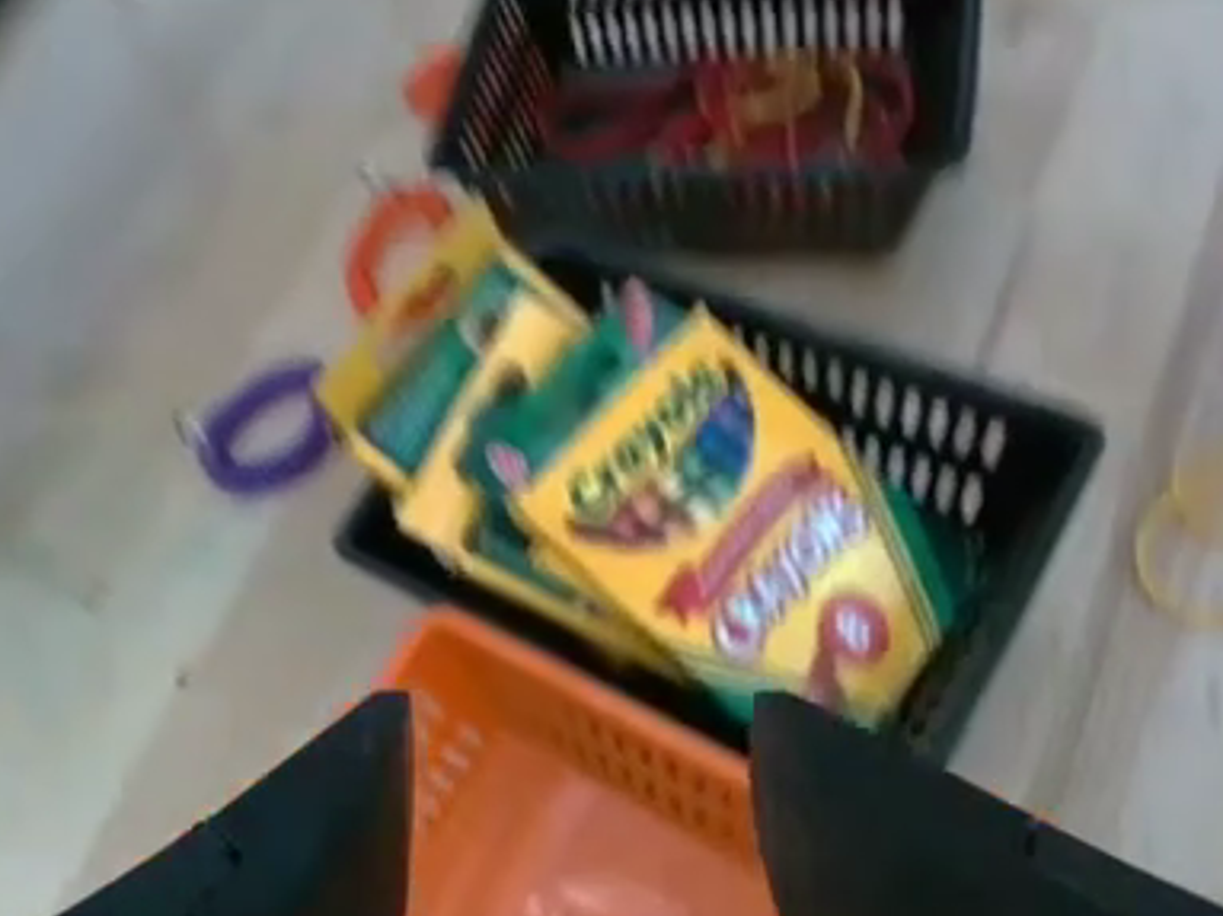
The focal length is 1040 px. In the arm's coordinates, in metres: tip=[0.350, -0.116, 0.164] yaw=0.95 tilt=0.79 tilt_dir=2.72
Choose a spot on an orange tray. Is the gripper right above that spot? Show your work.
Orange tray: at (582, 844)
Spot straight below the gripper: (657, 890)
Offset right in the image ≈ -0.019 m
Offset up in the image ≈ 0.012 m
Image right, in the arm's axes = (cos(yaw), sin(yaw)) = (cos(0.95), sin(0.95)) = (0.582, 0.813)
Image up, in the arm's axes = (-sin(yaw), cos(yaw)) = (-0.813, 0.582)
Move = offset right × image right + offset up × image up = -0.019 × (0.582, 0.813) + 0.012 × (-0.813, 0.582) = (-0.021, -0.008) m
Target = tip + move = (0.350, -0.116) + (-0.021, -0.008) = (0.329, -0.124) m
Distance to move = √((-0.021)² + (-0.008)²) = 0.022 m
Lined up (within 0.02 m)? 0.022 ≥ 0.02, so no
